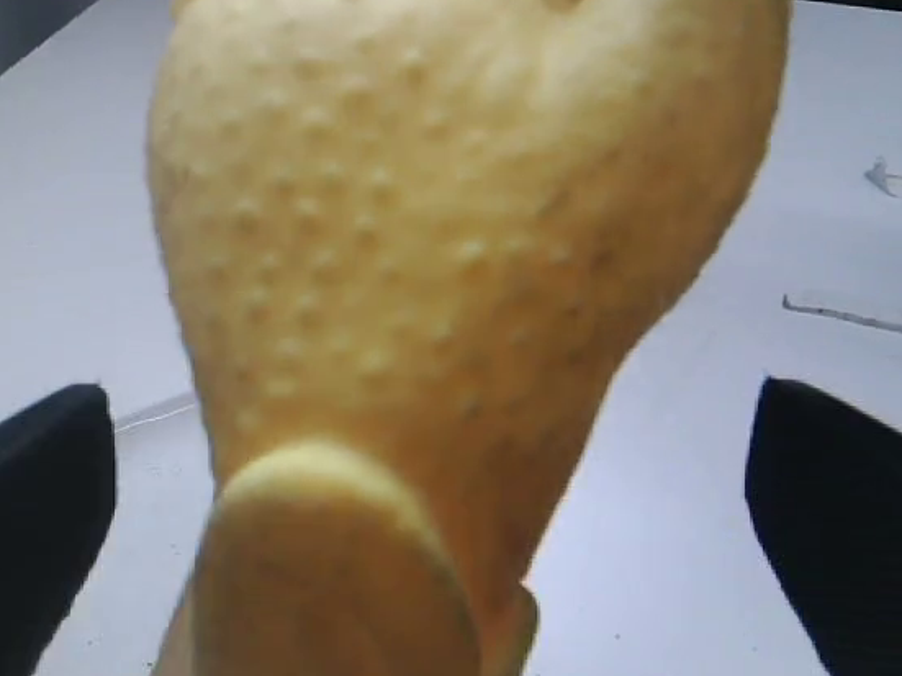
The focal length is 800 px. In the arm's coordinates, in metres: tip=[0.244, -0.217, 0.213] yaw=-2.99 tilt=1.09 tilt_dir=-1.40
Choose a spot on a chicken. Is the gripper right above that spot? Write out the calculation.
Chicken: at (442, 177)
Going straight down, the gripper lands at: (438, 471)
Offset right in the picture ≈ 0.000 m
Offset up in the picture ≈ 0.003 m
Picture right, in the arm's axes = (cos(yaw), sin(yaw)) = (cos(-2.99), sin(-2.99)) = (-0.989, -0.151)
Picture up, in the arm's axes = (-sin(yaw), cos(yaw)) = (0.151, -0.989)
Move = offset right × picture right + offset up × picture up = 0.000 × (-0.989, -0.151) + 0.003 × (0.151, -0.989) = (0.000, -0.003) m
New position = tip + move = (0.244, -0.217) + (0.000, -0.003) = (0.244, -0.220) m
Distance to move = √(0.000² + (-0.003)²) = 0.003 m
Lined up (within 0.02 m)? 0.003 < 0.02, so yes
